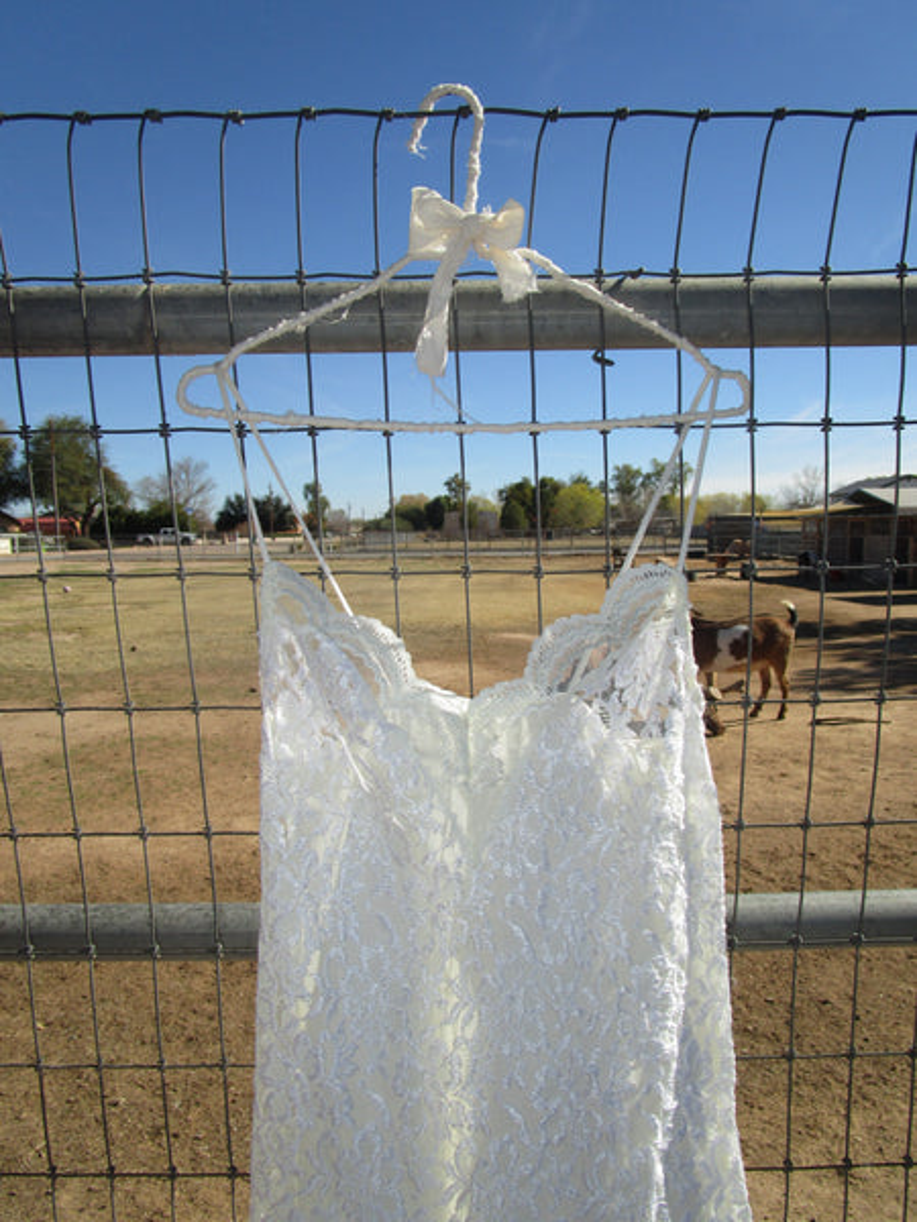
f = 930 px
Width across the hanger hook, please. A rough figure will do. Don't use digits. Fifty millimetres.
How long is the hanger hook in reality? A rough figure will do. Don't use digits. Eighty-four millimetres.
Judging by the image, how wide do you think the white satin bow is? A rough figure will do. Don't use digits. Eighty-eight millimetres.
